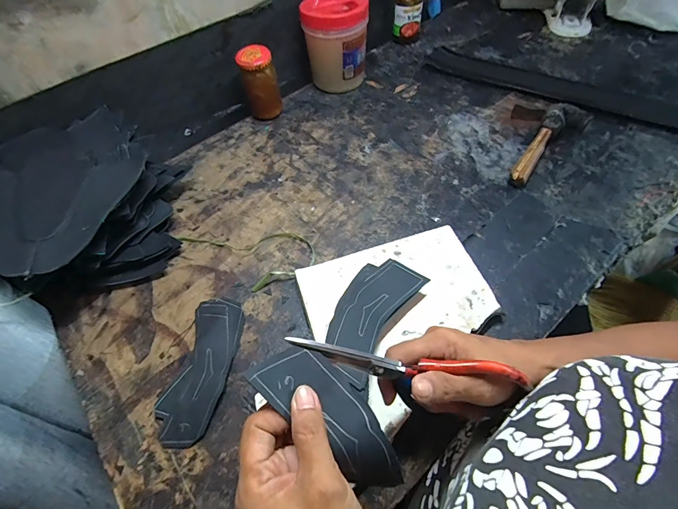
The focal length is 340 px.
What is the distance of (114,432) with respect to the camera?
37.3 centimetres

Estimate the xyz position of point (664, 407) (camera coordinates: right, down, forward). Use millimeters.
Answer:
(183, 86, 191)

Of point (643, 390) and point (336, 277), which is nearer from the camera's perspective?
point (643, 390)

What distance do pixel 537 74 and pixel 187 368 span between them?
31.23 inches

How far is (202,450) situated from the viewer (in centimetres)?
35.9

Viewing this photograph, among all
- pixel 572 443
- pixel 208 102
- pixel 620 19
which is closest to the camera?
pixel 572 443

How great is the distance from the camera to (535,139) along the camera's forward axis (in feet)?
1.812

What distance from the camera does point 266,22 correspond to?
2.024 ft

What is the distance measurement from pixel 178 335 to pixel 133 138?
318 mm

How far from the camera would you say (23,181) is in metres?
0.432

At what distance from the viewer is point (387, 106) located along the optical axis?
0.658m

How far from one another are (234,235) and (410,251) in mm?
261

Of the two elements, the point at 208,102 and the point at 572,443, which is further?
the point at 208,102

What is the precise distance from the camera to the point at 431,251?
449 mm

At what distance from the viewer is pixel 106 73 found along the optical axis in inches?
20.58

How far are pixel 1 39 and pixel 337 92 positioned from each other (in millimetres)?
499

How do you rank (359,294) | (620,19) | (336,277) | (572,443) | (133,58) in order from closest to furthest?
1. (572,443)
2. (359,294)
3. (336,277)
4. (133,58)
5. (620,19)

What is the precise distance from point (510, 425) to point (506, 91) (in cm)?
62.2

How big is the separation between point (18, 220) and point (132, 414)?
0.864 feet

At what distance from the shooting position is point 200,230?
1.713ft

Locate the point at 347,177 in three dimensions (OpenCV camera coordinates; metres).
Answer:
(0.014, -0.128, 0.566)

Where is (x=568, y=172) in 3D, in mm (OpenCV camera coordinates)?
(360, -128, 534)
